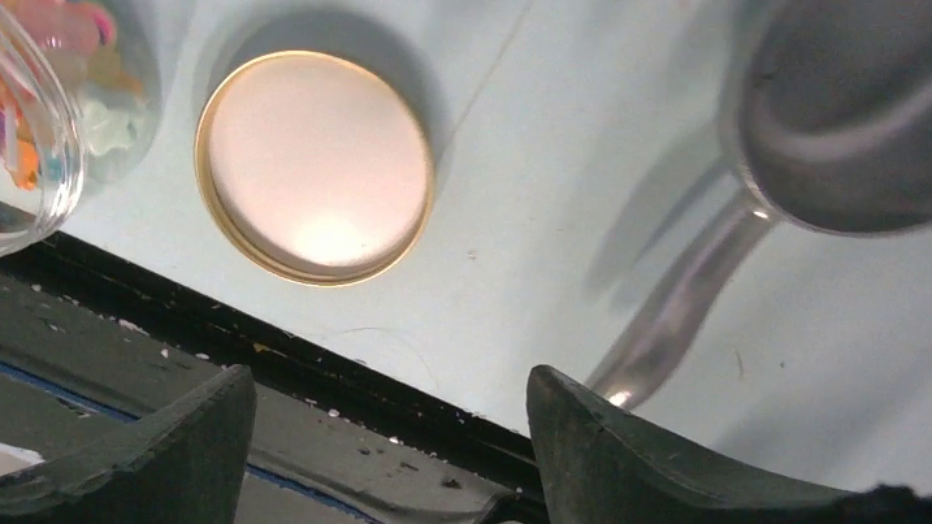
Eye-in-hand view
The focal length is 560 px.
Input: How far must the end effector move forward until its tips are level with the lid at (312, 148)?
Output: About 9.3 centimetres, forward only.
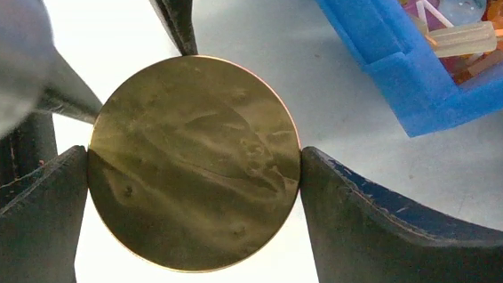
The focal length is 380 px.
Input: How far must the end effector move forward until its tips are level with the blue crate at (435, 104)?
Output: About 2.9 centimetres, forward only.
